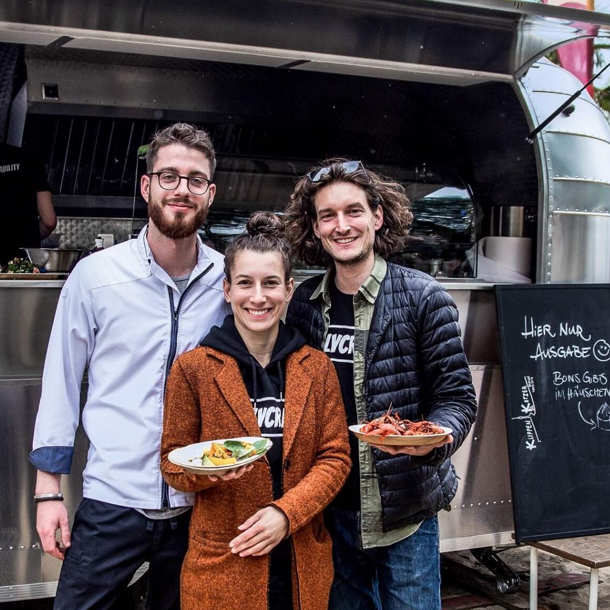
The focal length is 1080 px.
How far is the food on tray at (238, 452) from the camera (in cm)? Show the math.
Edges: (201, 453), (267, 451)
Real size ≈ 15.1 cm
Size in pixels = √((267 - 201)² + (453 - 451)²) = 66 px
Depth = focal length × real size / size in pixels = 1080 × 15.1 / 66 = 247.1 cm
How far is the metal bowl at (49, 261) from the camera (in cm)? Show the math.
Edges: (23, 250), (83, 252)
Real size ≈ 25.4 cm
Size in pixels = √((83 - 23)² + (252 - 250)²) = 60 px
Depth = focal length × real size / size in pixels = 1080 × 25.4 / 60 = 457.2 cm
